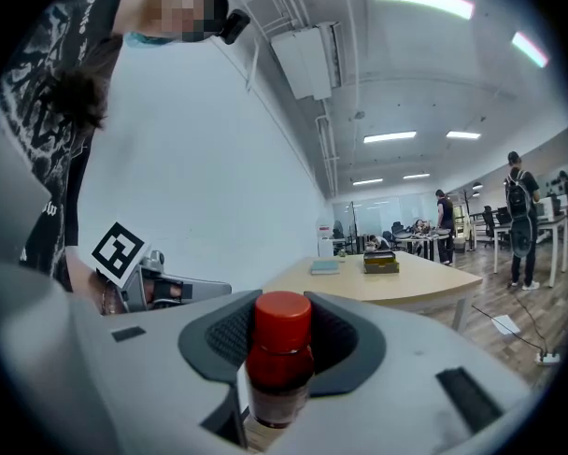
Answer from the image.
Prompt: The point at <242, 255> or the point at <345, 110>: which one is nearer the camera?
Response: point at <242, 255>

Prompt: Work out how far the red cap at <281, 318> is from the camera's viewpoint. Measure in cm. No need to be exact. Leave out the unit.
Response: 8

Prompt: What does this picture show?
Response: A wide-angle view from a gripper holding a small bottle in a bright office-like room, with a table ahead and people in the background.

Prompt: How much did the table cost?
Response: The photo can't tell me what the table cost.

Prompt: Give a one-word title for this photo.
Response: Gripping

